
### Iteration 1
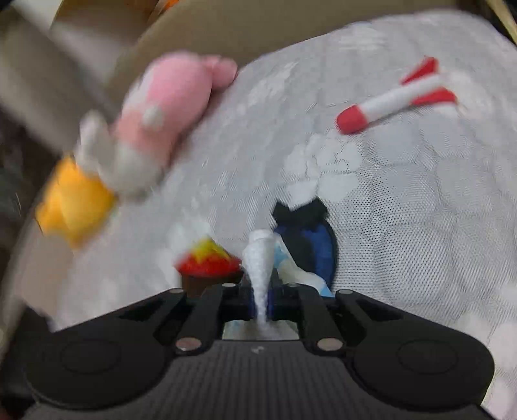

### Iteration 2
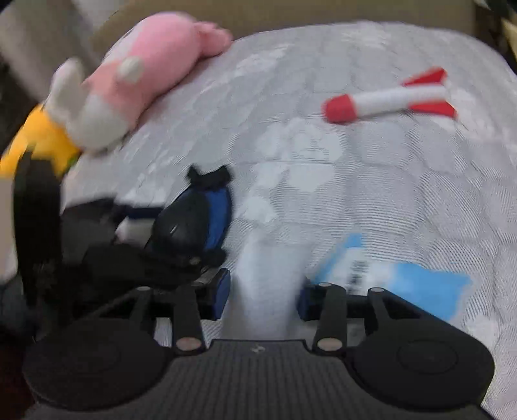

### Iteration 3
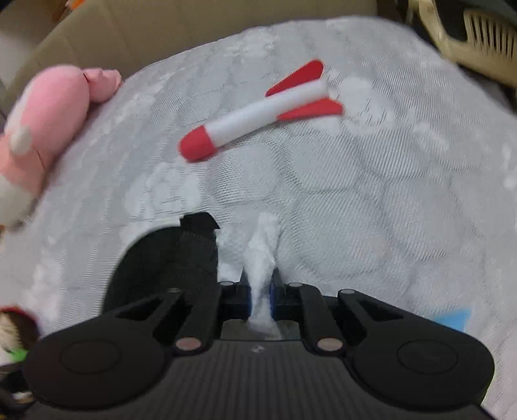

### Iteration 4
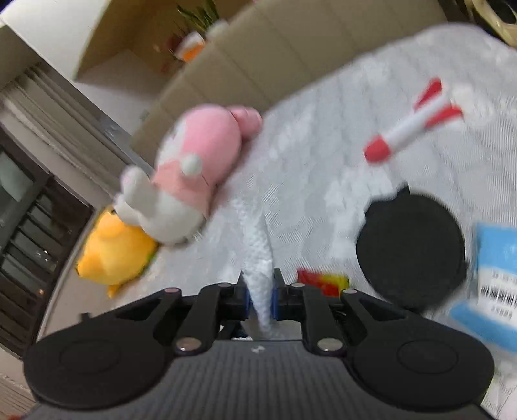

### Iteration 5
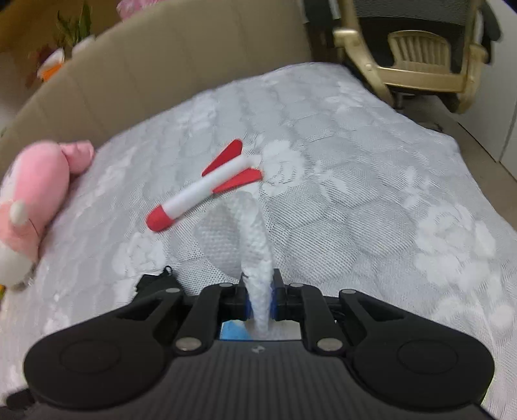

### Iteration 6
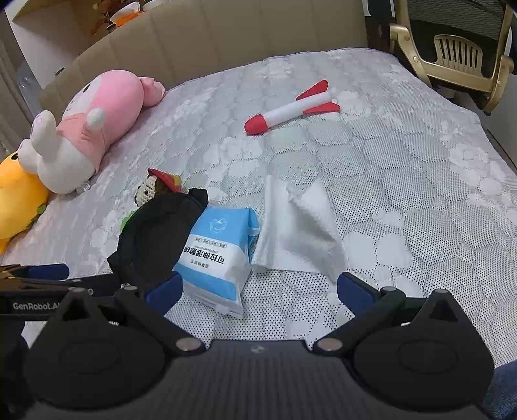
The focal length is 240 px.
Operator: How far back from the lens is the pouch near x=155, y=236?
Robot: Looks like 268 mm.
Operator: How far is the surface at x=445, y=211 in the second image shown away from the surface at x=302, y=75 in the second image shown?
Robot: Just about 298 mm.
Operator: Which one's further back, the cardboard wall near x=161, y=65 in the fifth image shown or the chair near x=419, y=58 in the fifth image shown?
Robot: Farther: the cardboard wall
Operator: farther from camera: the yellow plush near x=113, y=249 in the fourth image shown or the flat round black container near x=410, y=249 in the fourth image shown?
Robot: I'd go with the yellow plush.
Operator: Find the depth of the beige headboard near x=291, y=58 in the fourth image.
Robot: About 615 mm from the camera.
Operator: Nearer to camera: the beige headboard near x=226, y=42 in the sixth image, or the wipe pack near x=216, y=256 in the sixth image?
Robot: The wipe pack is closer.
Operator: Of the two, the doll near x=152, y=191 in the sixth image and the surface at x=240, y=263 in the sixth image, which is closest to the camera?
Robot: The surface at x=240, y=263 in the sixth image is in front.
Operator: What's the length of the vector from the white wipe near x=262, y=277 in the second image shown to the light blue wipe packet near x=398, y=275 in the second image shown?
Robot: Estimated: 108 mm.
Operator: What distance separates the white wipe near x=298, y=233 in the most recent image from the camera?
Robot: Roughly 226 mm.
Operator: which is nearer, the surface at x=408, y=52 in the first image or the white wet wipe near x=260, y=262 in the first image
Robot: The white wet wipe near x=260, y=262 in the first image is closer to the camera.
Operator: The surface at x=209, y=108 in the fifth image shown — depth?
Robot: Somewhere near 522 mm.
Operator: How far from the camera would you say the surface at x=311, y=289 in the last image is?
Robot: Roughly 220 mm from the viewpoint.
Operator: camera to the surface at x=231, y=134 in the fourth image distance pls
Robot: The camera is 600 mm from the surface at x=231, y=134 in the fourth image.
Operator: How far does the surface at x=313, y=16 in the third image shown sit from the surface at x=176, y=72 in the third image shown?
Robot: It comes to 370 mm.
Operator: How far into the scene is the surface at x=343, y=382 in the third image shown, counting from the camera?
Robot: The surface at x=343, y=382 in the third image shown sits about 43 mm away.
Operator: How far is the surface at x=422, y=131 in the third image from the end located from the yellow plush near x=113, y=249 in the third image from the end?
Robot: Roughly 729 mm.
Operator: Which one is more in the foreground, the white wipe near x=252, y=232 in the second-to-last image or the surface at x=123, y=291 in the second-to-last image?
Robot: The nearer one is the white wipe near x=252, y=232 in the second-to-last image.
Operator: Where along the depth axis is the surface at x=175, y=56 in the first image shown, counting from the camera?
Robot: It's roughly 457 mm from the lens.
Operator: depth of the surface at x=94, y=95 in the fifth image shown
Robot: That's 537 mm.
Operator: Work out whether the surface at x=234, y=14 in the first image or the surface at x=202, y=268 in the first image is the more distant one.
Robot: That would be the surface at x=234, y=14 in the first image.
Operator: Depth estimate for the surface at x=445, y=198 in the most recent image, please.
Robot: Its depth is about 233 mm.
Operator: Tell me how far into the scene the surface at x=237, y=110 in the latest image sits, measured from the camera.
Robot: 474 mm, roughly.
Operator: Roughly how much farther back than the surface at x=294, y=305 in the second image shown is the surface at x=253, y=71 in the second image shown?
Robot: Around 225 mm deeper.
